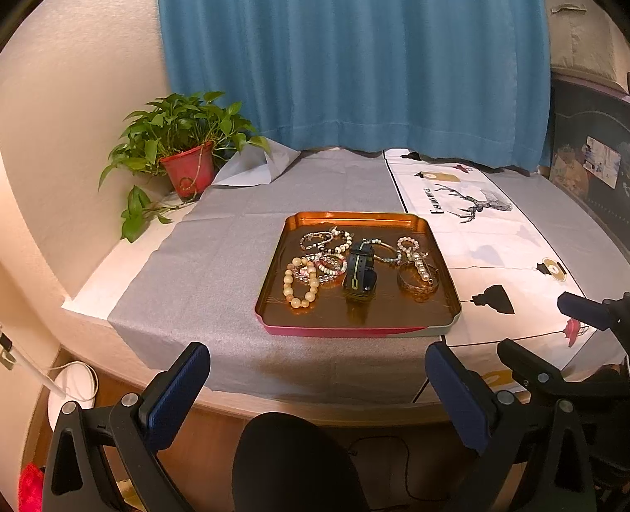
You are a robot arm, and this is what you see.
Of the two, the grey cloth at column 219, row 257 and the blue curtain at column 360, row 69, the farther is the blue curtain.
Of the two, the copper-coloured tray at column 440, row 286 and the potted plant at column 182, row 152, the farther is the potted plant.
Of the two, the spot at pixel column 259, row 134 and the dark watch at column 360, row 273, the farther is the spot at pixel column 259, row 134.
Of the two, the spot at pixel column 308, row 152 and the spot at pixel column 147, row 289, the farther is the spot at pixel column 308, row 152.
